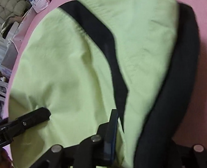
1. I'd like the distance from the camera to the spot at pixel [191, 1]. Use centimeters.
It's 13.6 cm away.
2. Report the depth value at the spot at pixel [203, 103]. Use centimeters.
Somewhere near 9.5 cm.
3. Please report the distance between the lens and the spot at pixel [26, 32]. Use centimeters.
Somewhere near 112.7 cm.
